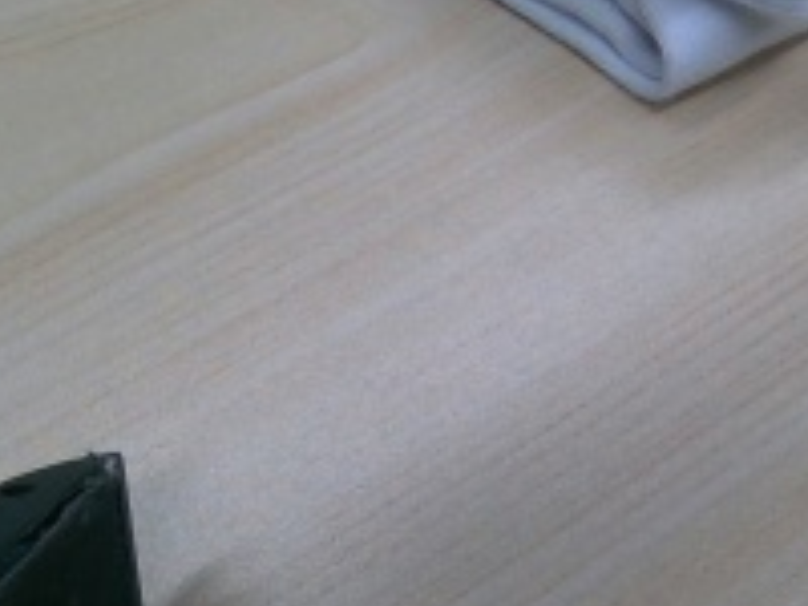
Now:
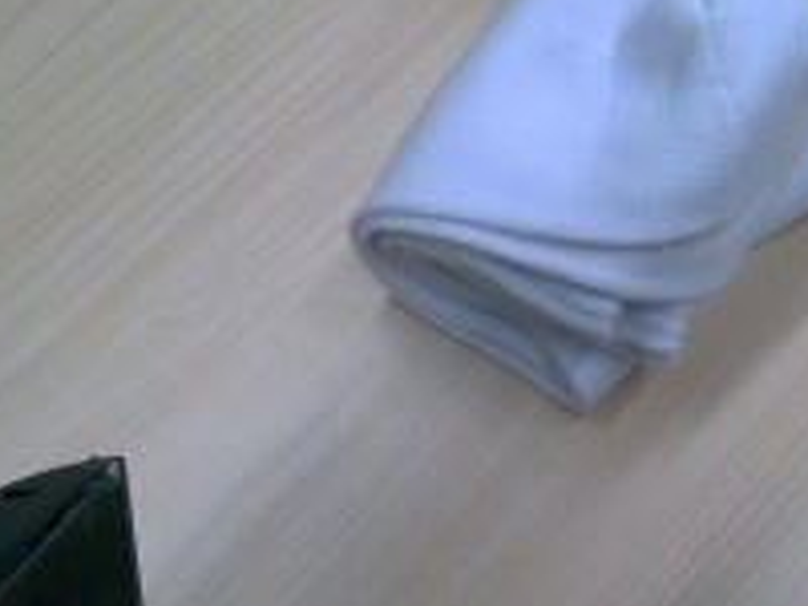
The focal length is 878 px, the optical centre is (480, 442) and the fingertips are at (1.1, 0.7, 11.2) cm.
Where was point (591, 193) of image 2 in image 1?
out of view
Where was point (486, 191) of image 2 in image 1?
out of view
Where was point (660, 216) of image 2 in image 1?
out of view
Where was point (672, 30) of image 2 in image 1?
out of view
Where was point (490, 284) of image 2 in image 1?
out of view
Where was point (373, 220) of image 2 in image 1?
out of view
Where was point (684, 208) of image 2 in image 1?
out of view
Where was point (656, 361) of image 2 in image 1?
[785, 11]
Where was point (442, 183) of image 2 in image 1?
out of view
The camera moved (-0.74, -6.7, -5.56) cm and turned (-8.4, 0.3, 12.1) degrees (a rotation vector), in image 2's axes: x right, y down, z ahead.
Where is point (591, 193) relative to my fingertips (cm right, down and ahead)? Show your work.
In image 1: out of view, so can't triangulate
Estimated depth ≈ 14.9 cm
Right of the camera = (x − centre x) × depth / focal length = (591 − 480) × 14.9 / 878 = 1.9 cm
Down from the camera = (y − centre y) × depth / focal length = (193 − 442) × 14.9 / 878 = -4.2 cm
From the fingertips = (right, down, depth) − fingertips = (1.9, -4.2, 14.9) − (1.1, 0.7, 11.2) = (0.8, -4.9, 3.7) cm
Would the fingertips close on that exact spot? no
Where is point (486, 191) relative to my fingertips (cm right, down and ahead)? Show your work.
In image 1: out of view, so can't triangulate
Estimated depth ≈ 15.2 cm
Right of the camera = (x − centre x) × depth / focal length = (486 − 480) × 15.2 / 878 = 0.1 cm
Down from the camera = (y − centre y) × depth / focal length = (191 − 442) × 15.2 / 878 = -4.3 cm
From the fingertips = (right, down, depth) − fingertips = (0.1, -4.3, 15.2) − (1.1, 0.7, 11.2) = (-1.0, -5.0, 4.0) cm
Would the fingertips close on that exact spot? no
